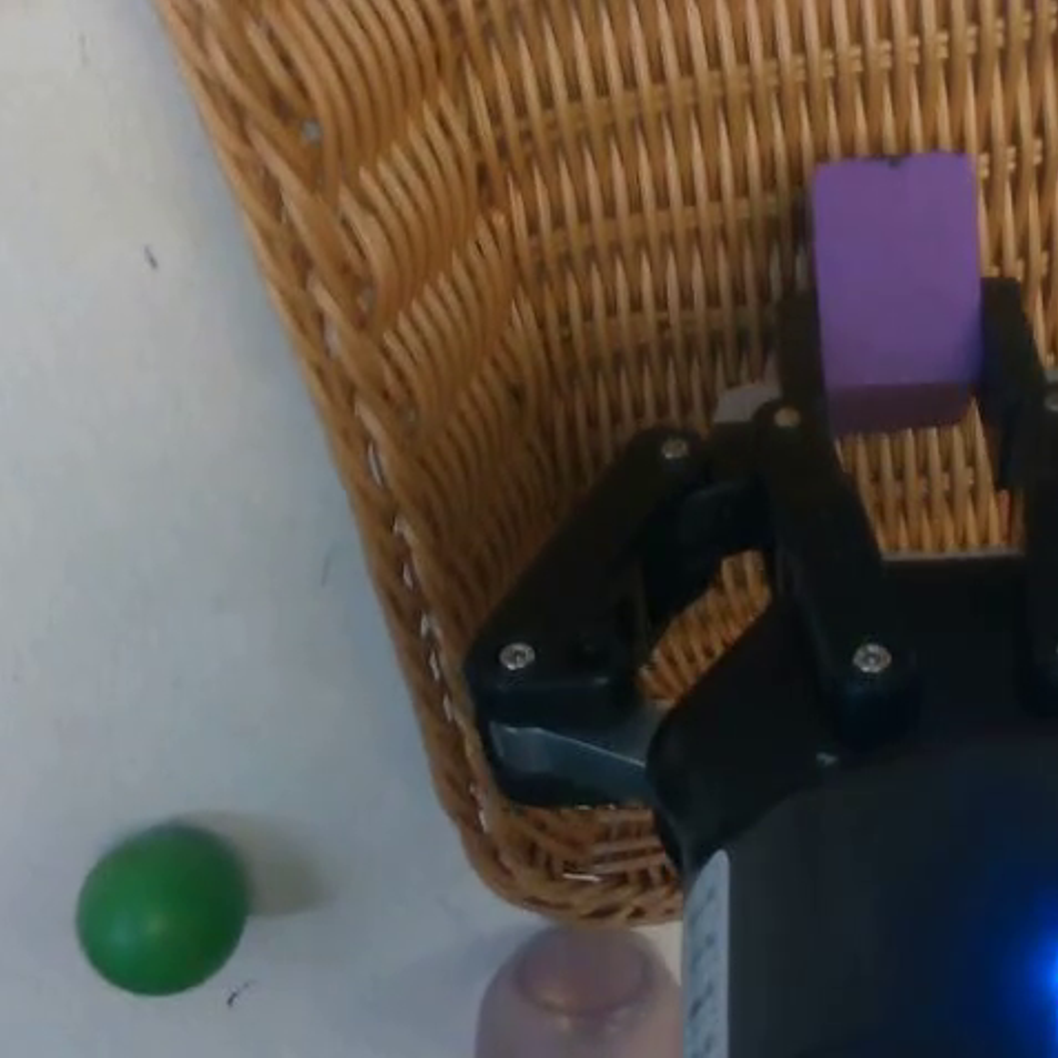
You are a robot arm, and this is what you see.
camera-to-cup located at (582, 997) distance (mm) = 419
object width the green ball located at (158, 908) (mm) = 43
distance from camera to the green ball located at (158, 908) (mm) = 361
